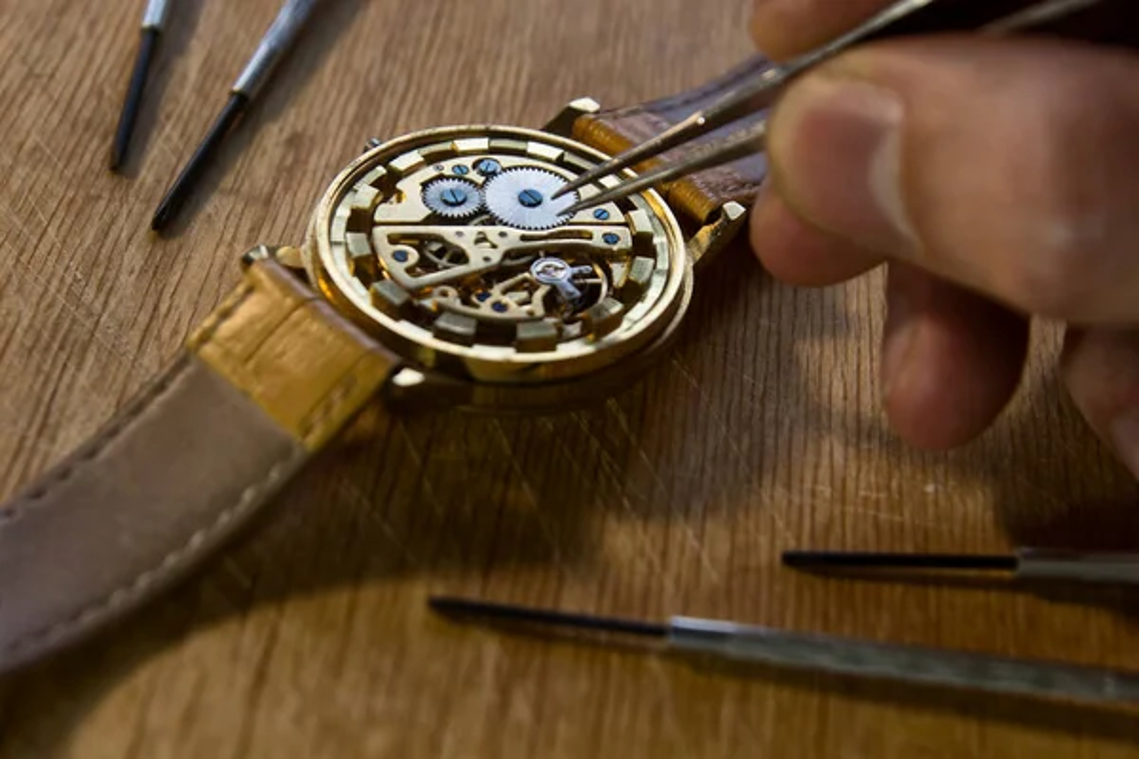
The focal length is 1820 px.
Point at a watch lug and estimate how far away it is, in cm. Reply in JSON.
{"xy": [716, 234], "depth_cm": 16.8}
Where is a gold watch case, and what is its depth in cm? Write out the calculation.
Pixel: (502, 268)
Edge pixels: (312, 222), (684, 310)
Size in the image = √((684 - 312)² + (310 - 222)²) = 382 px
Real size ≈ 3.3 cm
Depth = focal length × real size / size in the image = 1820 × 3.3 / 382 = 15.7 cm
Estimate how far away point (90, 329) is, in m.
0.161
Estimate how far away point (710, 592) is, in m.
0.149
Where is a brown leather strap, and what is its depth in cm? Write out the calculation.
Pixel: (663, 118)
Edge pixels: (581, 116), (765, 171)
Size in the image = √((765 - 581)² + (171 - 116)²) = 192 px
Real size ≈ 1.9 cm
Depth = focal length × real size / size in the image = 1820 × 1.9 / 192 = 18.0 cm
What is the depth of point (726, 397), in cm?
16.3
